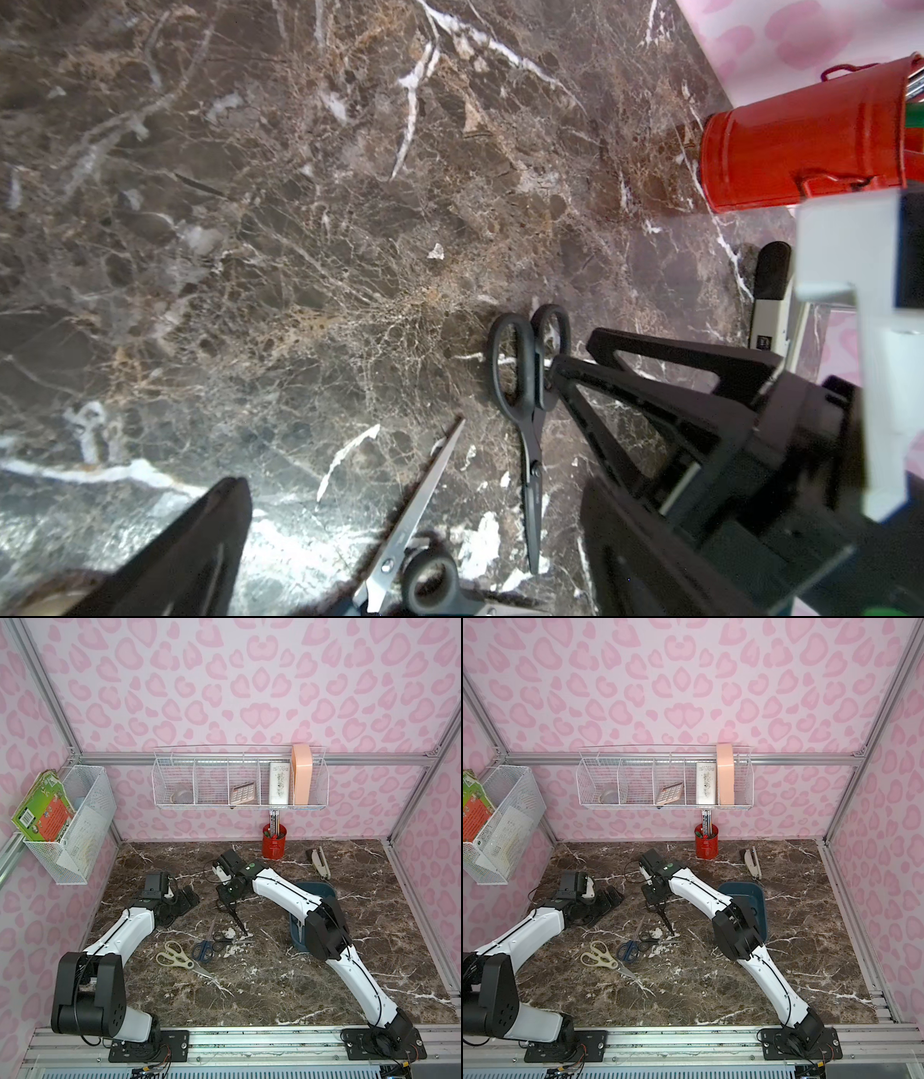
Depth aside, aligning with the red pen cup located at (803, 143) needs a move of 0.30 metres right and 0.06 metres up.
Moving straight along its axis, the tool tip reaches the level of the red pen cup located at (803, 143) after 0.24 metres.
